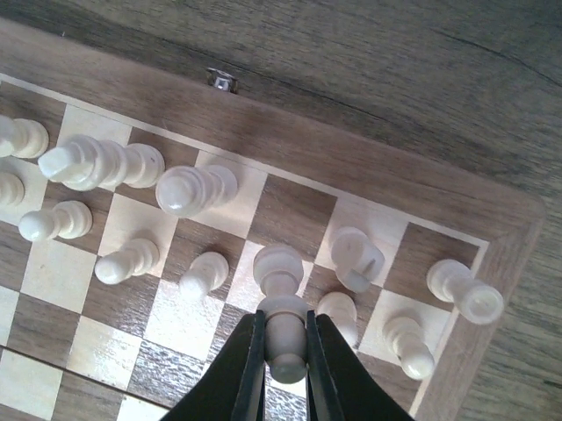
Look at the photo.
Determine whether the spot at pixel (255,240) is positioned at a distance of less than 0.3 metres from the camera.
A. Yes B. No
A.
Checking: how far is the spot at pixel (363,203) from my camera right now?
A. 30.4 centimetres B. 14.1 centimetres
B.
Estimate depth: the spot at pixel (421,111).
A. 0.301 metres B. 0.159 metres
B.
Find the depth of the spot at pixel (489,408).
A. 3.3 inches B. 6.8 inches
B.
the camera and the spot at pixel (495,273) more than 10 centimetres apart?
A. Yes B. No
A.
